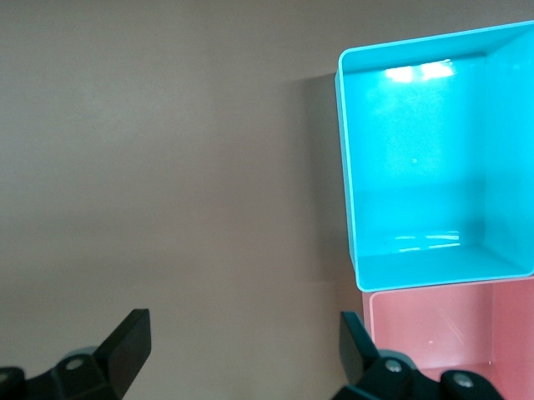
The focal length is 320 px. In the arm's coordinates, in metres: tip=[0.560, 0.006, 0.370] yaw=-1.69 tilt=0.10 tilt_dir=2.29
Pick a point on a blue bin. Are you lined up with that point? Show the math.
Blue bin: at (417, 167)
Where the gripper would land: (275, 195)
Offset right in the image ≈ 0.224 m
Offset up in the image ≈ 0.045 m
Image right, in the arm's axes = (cos(yaw), sin(yaw)) = (cos(-1.69), sin(-1.69)) = (-0.119, -0.993)
Image up, in the arm's axes = (-sin(yaw), cos(yaw)) = (0.993, -0.119)
Move = offset right × image right + offset up × image up = 0.224 × (-0.119, -0.993) + 0.045 × (0.993, -0.119) = (0.018, -0.228) m
New position = tip + move = (0.560, 0.006) + (0.018, -0.228) = (0.578, -0.222) m
Distance to move = √(0.018² + (-0.228)²) = 0.229 m
Lined up (within 0.02 m)? 0.229 ≥ 0.02, so no
